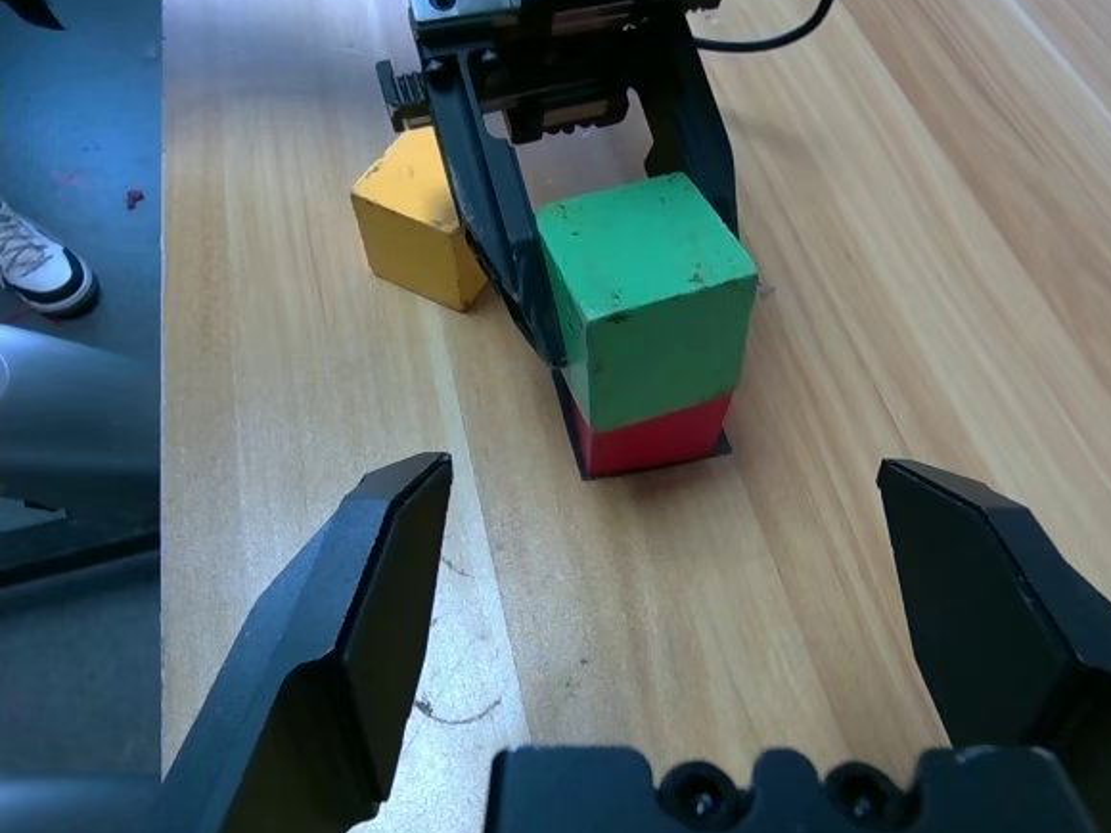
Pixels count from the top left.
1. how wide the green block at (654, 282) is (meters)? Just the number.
0.044
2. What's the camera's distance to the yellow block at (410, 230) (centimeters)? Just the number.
23.5
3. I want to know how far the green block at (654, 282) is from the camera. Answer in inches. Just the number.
6.3
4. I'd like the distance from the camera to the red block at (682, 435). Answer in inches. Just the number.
8.7
